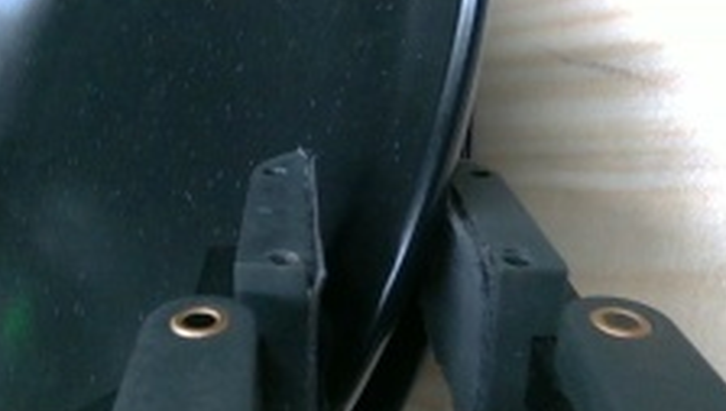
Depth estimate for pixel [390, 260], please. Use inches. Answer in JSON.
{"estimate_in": 3.4}
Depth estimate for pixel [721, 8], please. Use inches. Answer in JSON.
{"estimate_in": 5.2}
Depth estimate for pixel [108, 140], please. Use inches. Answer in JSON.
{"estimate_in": 7.8}
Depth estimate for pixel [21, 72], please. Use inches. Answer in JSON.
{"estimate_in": 9.0}
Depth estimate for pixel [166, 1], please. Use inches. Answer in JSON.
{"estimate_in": 7.6}
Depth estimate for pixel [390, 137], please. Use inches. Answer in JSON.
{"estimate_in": 3.9}
